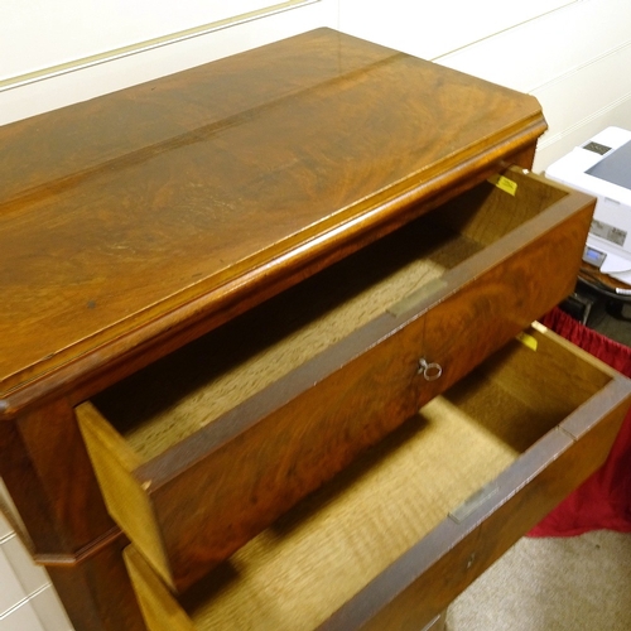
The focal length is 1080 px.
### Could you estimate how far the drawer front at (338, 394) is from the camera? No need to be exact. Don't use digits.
Four feet.

